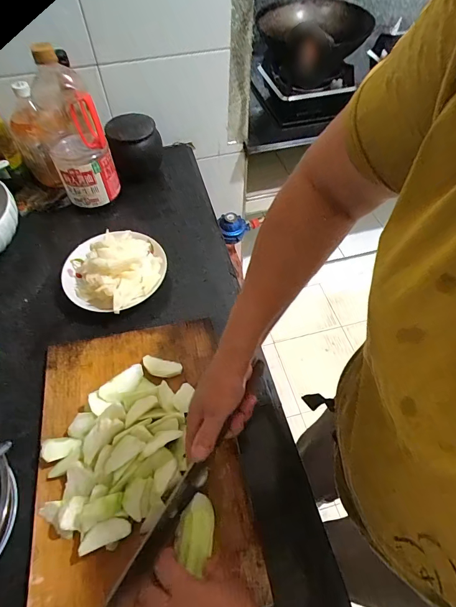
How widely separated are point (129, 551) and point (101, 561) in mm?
31

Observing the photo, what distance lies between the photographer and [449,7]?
0.647 feet

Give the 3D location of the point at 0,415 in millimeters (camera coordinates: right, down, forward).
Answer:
(-335, 164, 523)

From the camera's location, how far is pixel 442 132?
0.196 m

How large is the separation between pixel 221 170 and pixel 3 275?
600 millimetres

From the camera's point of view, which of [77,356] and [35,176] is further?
[35,176]

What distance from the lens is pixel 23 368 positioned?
57.3 centimetres

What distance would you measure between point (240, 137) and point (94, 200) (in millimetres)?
418

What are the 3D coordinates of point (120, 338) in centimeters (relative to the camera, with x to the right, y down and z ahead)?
(-17.1, 5.6, 56.9)

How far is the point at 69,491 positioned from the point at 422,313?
0.433 meters

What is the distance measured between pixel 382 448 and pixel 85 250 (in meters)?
0.578

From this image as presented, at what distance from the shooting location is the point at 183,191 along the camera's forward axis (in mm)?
793

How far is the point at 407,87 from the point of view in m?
0.226

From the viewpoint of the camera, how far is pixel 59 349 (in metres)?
0.561

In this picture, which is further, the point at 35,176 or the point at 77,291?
the point at 35,176

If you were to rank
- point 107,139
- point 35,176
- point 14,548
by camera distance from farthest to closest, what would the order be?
1. point 35,176
2. point 107,139
3. point 14,548

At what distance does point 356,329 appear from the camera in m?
1.436

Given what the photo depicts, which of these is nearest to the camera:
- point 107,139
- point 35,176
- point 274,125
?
point 107,139

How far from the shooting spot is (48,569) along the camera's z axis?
40.2 centimetres

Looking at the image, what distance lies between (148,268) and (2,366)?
280 mm

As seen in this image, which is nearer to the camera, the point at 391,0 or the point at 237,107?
the point at 237,107

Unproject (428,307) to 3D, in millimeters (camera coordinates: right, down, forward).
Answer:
(114, 2, 202)

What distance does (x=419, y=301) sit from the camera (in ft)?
0.677
